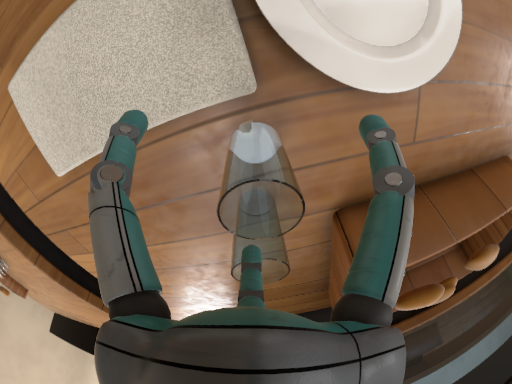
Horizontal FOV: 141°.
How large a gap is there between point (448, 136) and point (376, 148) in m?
0.33

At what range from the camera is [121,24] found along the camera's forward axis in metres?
0.13

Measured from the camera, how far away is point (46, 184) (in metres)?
0.27

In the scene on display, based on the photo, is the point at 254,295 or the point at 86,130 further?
the point at 86,130

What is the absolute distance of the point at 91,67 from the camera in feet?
0.49

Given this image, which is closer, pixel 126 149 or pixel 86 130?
pixel 126 149

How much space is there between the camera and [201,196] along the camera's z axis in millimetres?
308

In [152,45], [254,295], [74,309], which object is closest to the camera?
[254,295]

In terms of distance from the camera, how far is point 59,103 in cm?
16.6

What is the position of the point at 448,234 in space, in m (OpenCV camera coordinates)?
(0.306, 0.068, 0.224)

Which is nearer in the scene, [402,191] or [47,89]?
[402,191]

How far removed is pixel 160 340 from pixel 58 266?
1043 millimetres

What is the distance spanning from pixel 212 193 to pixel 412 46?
0.34 metres

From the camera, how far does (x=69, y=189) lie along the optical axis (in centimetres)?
28.2

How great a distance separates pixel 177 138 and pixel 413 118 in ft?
1.08

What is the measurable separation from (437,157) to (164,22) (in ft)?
1.47

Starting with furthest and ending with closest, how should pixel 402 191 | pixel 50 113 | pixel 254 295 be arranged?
pixel 50 113
pixel 254 295
pixel 402 191

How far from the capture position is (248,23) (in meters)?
0.16

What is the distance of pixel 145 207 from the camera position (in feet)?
1.05

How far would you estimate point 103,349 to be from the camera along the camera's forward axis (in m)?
0.03

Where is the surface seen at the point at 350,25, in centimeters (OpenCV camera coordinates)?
(10.0, -17.5, 15.3)

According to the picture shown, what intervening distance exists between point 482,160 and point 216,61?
58.5 centimetres

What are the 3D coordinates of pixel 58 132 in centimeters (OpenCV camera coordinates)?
(-28.2, -8.5, 19.2)
